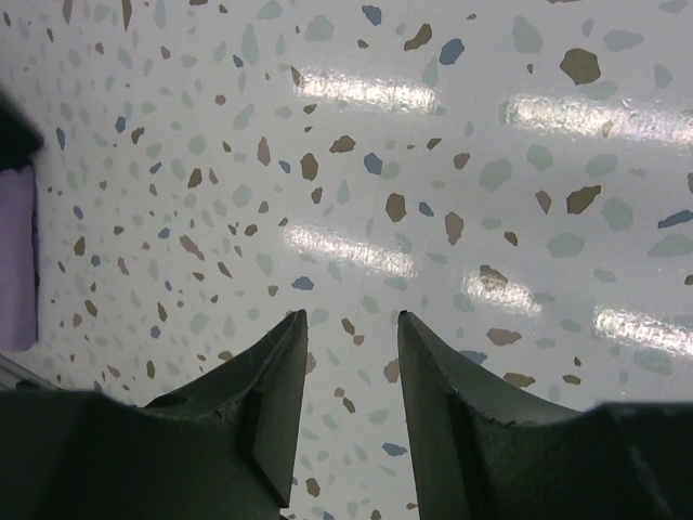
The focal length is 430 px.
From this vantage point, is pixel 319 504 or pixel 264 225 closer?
pixel 264 225

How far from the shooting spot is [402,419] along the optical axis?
32.0 centimetres

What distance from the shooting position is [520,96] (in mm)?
239

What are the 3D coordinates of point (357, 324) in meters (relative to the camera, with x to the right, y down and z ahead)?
(0.002, 0.043, 0.318)

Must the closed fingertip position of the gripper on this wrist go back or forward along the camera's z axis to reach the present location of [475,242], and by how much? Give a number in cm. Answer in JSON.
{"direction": "forward", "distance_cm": 11.9}

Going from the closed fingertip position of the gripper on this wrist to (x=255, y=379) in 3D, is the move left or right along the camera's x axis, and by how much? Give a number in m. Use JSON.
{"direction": "left", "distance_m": 0.018}

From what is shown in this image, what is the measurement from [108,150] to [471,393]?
0.418m

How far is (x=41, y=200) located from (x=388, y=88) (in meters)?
0.400

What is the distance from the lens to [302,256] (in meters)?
0.325

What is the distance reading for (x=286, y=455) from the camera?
0.108m

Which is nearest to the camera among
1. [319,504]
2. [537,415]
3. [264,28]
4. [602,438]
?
[602,438]

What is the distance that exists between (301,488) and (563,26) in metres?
0.395

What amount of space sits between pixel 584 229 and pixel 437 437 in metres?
0.205

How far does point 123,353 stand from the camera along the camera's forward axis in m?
0.447

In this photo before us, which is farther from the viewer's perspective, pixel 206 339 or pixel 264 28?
pixel 206 339

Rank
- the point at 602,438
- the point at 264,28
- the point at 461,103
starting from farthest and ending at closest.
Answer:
the point at 264,28
the point at 461,103
the point at 602,438

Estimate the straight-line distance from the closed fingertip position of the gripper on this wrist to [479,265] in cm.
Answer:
14.7

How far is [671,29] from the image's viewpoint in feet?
0.674

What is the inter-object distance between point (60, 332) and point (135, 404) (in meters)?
0.132

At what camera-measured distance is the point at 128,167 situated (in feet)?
1.256

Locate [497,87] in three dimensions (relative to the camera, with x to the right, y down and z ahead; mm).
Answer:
(82, -103, 243)

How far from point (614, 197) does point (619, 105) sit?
48 millimetres

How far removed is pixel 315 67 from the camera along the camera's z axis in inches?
11.29

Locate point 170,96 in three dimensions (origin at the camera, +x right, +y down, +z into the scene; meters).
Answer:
(-0.151, -0.139, 0.345)

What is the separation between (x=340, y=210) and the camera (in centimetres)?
30.3

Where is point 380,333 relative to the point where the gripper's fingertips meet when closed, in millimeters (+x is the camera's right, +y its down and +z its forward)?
(20, 31, 162)

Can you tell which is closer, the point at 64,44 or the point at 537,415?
the point at 537,415
